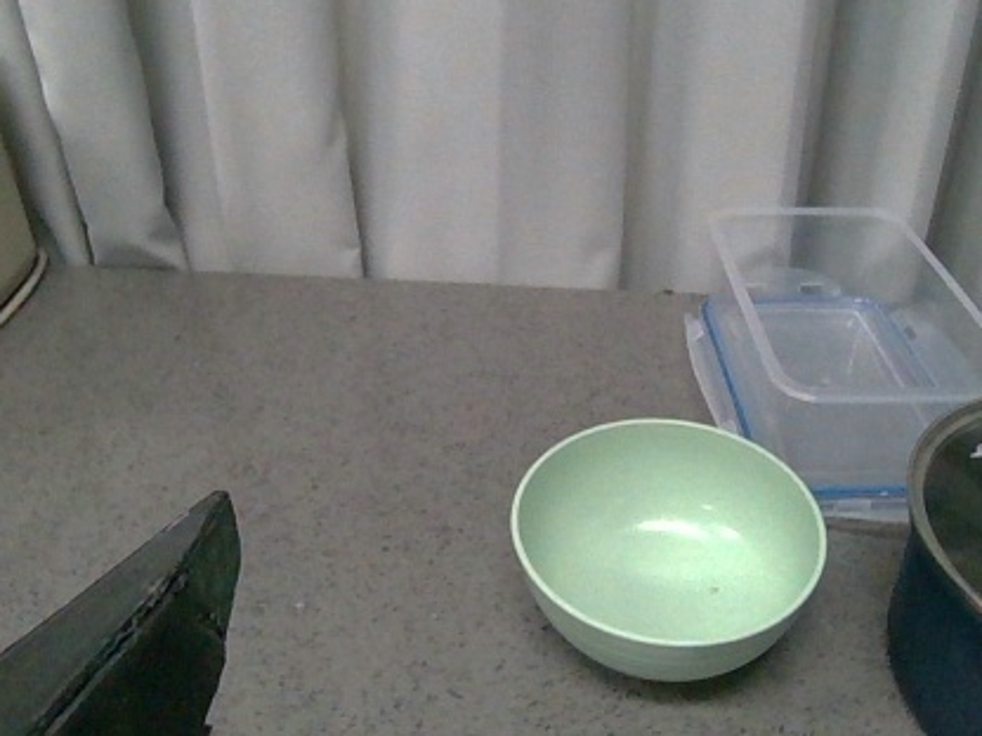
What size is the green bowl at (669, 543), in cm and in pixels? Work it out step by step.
True size ~ 13.0 cm
Edges: (565, 442), (770, 647)
Apparent size = sqrt((770 - 565)**2 + (647 - 442)**2) = 290 px
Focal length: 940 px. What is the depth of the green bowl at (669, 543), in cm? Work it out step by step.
Distance from the camera = focal length * true size / apparent size = 940 * 13.0 / 290 = 42.1 cm
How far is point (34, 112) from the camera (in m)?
0.64
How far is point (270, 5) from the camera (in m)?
0.58
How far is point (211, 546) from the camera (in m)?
0.09
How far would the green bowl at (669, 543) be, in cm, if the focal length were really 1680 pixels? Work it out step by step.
Distance from the camera = focal length * true size / apparent size = 1680 * 13.0 / 290 = 75.3 cm
